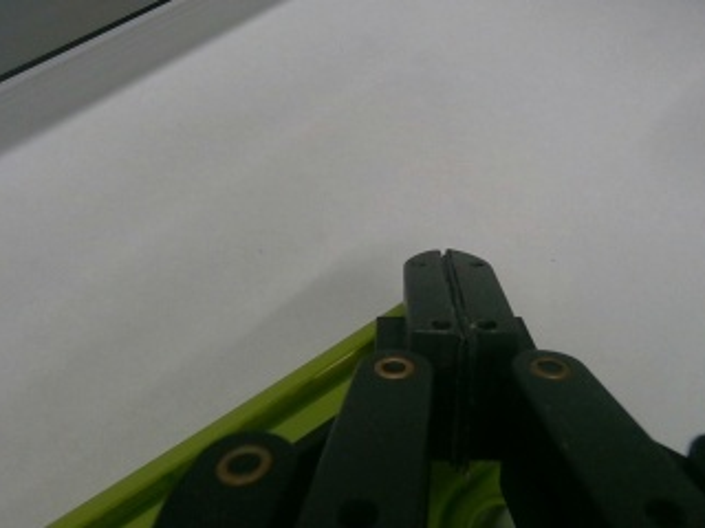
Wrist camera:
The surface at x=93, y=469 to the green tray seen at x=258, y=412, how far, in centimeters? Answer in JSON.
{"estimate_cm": 3.5}
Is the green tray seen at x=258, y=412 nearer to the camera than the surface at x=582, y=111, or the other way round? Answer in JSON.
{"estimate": "green tray seen at x=258, y=412"}
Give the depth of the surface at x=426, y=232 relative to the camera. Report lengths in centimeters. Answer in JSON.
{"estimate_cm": 12.9}
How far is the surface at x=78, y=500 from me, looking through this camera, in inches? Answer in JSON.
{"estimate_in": 3.9}
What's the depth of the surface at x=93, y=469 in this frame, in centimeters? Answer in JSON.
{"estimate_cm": 10.2}
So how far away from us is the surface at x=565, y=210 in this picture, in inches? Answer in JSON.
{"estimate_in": 5.3}
